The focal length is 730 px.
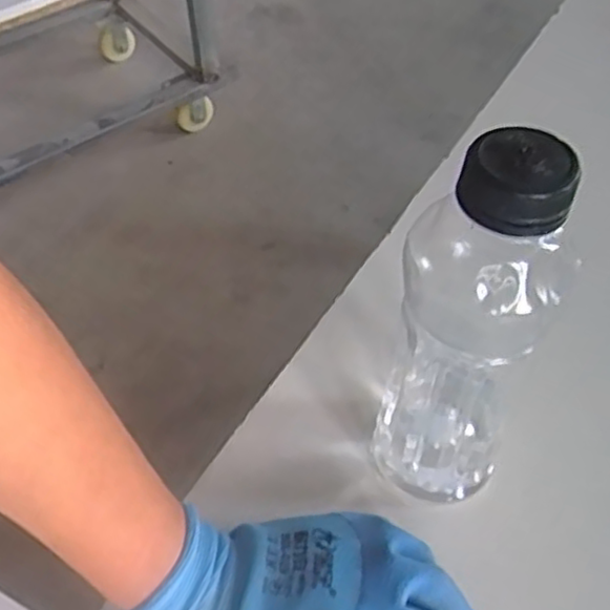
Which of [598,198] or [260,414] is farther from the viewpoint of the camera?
[598,198]

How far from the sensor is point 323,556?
0.35 m

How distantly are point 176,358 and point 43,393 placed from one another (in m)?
1.12

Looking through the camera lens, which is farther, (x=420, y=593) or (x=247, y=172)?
(x=247, y=172)

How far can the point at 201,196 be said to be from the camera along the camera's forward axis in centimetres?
166.0

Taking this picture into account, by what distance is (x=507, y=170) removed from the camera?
0.805 ft

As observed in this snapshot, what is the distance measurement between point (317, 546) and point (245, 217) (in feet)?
4.28

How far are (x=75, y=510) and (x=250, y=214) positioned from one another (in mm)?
1348

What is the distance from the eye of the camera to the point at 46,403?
288 mm

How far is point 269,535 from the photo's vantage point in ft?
1.20

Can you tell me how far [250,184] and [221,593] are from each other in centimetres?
143.7

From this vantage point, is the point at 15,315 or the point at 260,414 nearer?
the point at 15,315

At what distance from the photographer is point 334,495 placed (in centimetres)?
41.3

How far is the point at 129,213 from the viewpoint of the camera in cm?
160.6

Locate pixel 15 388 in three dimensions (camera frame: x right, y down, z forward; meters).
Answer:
(-0.111, 0.032, 0.281)

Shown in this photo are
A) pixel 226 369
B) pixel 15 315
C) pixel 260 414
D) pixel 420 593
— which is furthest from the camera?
pixel 226 369

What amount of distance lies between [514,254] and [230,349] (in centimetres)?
114.6

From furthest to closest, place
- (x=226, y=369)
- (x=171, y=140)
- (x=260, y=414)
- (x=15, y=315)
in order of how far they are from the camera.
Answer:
(x=171, y=140)
(x=226, y=369)
(x=260, y=414)
(x=15, y=315)

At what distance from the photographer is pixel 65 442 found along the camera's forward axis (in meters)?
0.29

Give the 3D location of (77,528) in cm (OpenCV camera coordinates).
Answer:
(-9.5, 9.3, 30.5)

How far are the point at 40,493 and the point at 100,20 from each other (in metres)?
1.93

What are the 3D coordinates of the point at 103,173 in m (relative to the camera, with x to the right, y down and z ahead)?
(-0.460, -0.299, 1.668)

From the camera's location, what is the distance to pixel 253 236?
157.8cm
